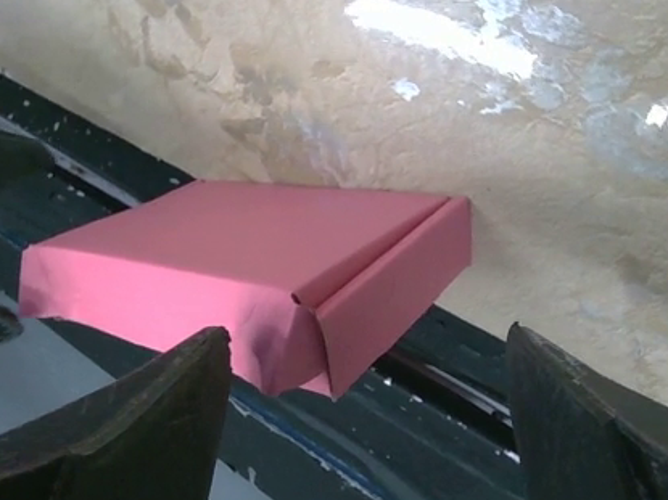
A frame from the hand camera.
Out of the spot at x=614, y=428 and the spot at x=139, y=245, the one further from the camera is the spot at x=139, y=245.
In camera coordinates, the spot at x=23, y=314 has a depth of 22 cm.
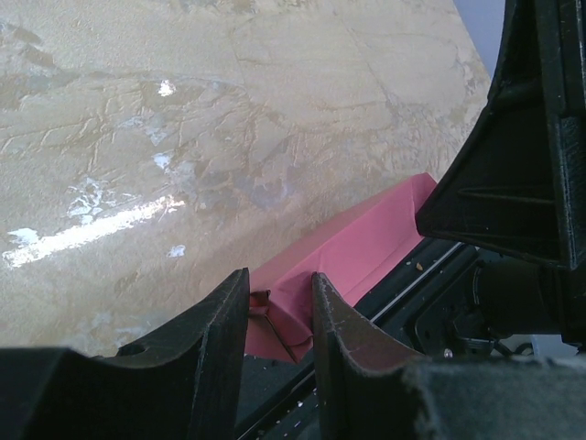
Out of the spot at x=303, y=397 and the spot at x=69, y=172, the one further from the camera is the spot at x=303, y=397.
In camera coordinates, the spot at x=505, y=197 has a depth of 14 cm.
